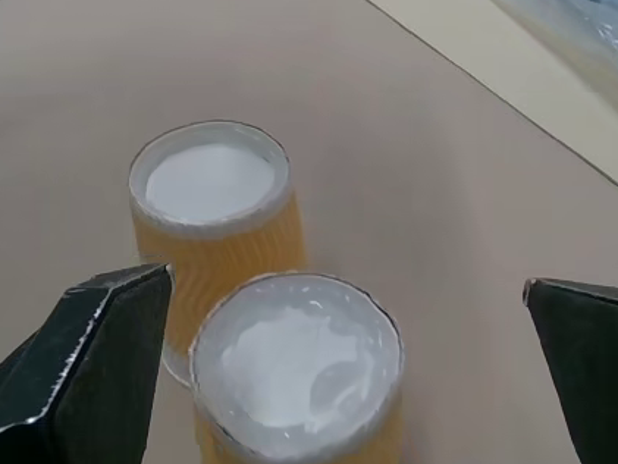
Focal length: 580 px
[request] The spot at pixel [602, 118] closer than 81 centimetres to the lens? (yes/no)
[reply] Yes.
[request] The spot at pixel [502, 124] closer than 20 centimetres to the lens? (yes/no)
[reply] No.
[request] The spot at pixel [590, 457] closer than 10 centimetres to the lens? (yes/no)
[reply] Yes.
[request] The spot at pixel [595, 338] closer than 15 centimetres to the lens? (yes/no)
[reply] Yes.
